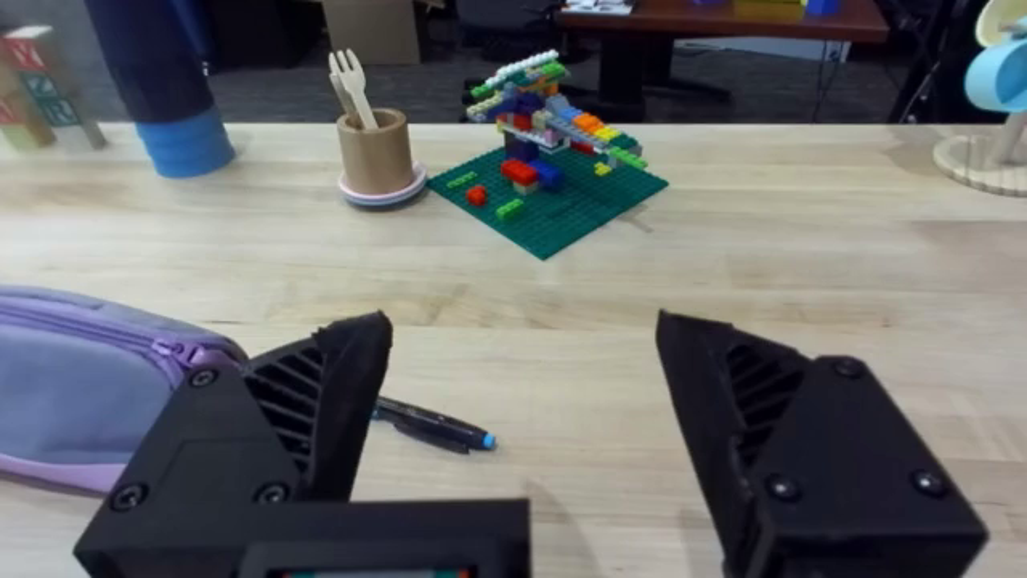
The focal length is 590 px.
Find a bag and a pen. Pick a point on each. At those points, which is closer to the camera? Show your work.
Bag: pixel (81, 386), depth ≈ 28.5 cm
Pen: pixel (429, 426), depth ≈ 33.3 cm
Depths: 28.5 < 33.3
Answer: bag
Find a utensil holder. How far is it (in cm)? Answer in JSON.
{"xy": [374, 151], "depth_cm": 48.8}
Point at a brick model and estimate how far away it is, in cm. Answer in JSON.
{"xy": [546, 145], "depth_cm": 50.2}
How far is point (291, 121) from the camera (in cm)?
265.9
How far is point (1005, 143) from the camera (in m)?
0.534
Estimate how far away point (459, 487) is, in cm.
31.4
